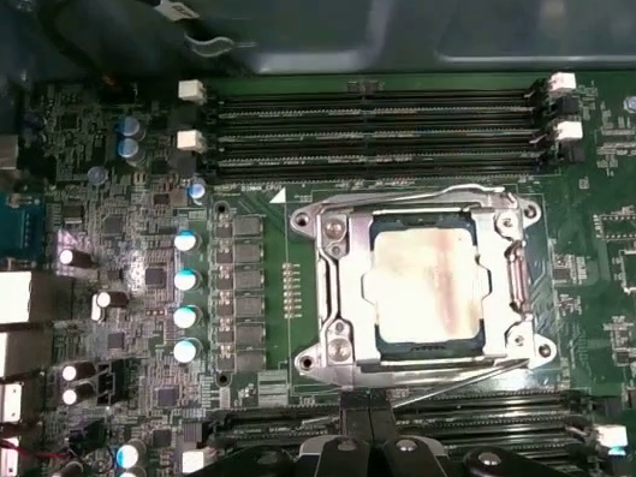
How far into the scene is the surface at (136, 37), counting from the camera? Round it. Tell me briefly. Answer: 17 cm from the camera.
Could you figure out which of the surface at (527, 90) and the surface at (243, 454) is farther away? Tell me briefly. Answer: Looks like the surface at (527, 90).
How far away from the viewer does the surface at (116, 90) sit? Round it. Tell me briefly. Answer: Maybe 19 cm.
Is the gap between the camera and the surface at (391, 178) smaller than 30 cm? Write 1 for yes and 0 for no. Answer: 1
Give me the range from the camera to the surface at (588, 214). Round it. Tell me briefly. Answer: I'd estimate 19 cm.
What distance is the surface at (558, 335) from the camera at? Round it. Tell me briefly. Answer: That's 19 cm.
